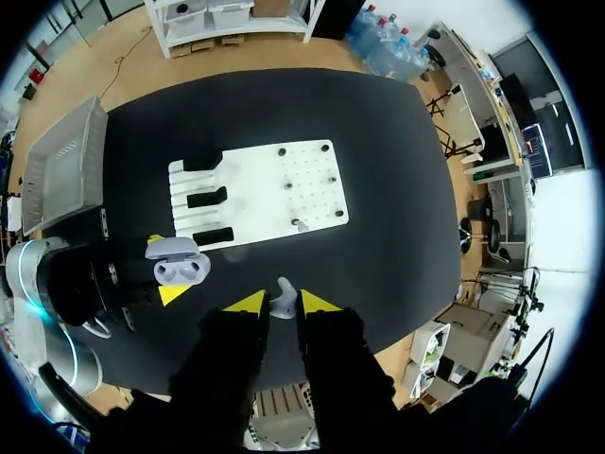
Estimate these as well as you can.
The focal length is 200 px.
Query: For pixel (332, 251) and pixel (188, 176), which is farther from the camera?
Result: It would be pixel (332, 251).
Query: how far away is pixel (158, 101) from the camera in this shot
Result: I'd say 28.8 centimetres.
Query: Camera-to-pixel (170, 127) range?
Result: Close to 29.5 centimetres.
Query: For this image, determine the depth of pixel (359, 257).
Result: Estimated at 35.6 centimetres.
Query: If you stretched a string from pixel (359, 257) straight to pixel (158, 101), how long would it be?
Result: Just about 51.2 centimetres.
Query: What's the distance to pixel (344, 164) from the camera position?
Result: Close to 35.6 centimetres.
